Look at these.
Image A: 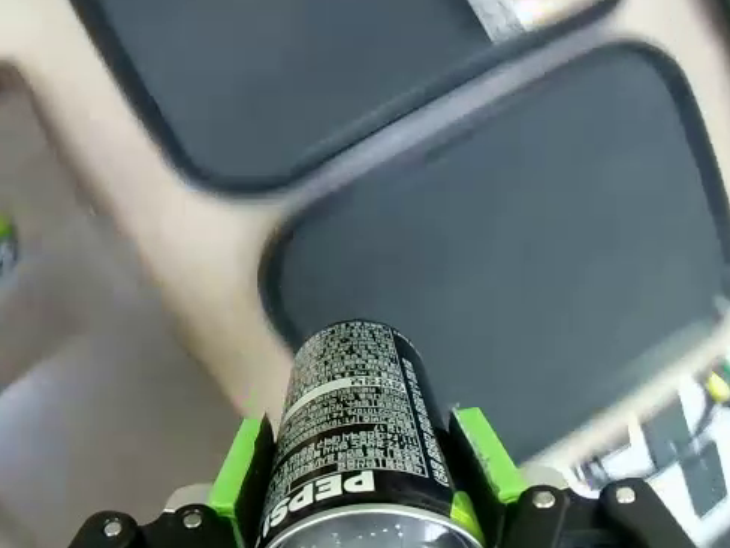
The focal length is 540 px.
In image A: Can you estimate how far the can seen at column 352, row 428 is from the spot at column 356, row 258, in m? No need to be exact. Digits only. 0.24
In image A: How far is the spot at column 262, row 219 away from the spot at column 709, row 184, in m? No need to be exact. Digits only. 0.34
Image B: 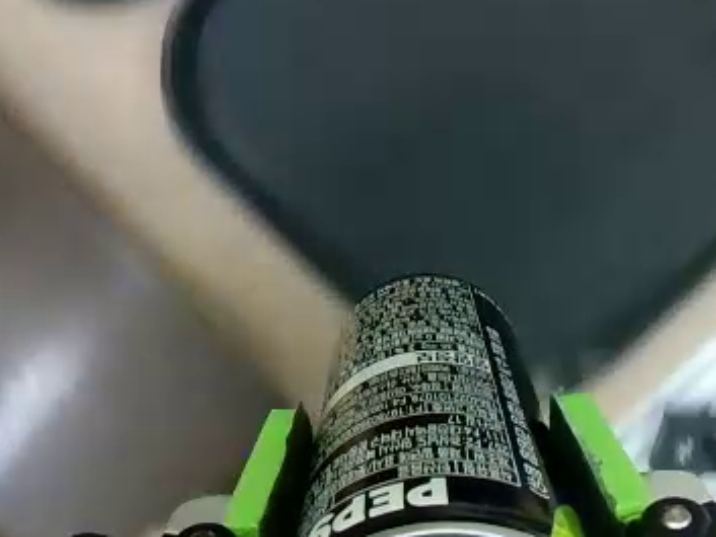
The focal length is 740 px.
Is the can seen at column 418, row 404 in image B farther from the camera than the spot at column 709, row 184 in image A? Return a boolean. false
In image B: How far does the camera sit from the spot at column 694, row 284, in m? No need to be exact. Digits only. 0.34
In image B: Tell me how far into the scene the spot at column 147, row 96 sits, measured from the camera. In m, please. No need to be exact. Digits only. 0.33
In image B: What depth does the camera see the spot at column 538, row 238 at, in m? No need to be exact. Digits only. 0.34
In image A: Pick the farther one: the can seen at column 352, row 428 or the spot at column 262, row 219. spot at column 262, row 219
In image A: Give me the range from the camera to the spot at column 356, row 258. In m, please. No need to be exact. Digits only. 0.35
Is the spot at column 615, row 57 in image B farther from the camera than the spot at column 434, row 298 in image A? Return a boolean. false
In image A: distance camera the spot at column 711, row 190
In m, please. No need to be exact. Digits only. 0.36
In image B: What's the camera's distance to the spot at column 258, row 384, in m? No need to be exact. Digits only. 0.38
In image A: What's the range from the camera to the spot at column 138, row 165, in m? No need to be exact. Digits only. 0.32
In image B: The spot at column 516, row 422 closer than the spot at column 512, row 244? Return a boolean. true
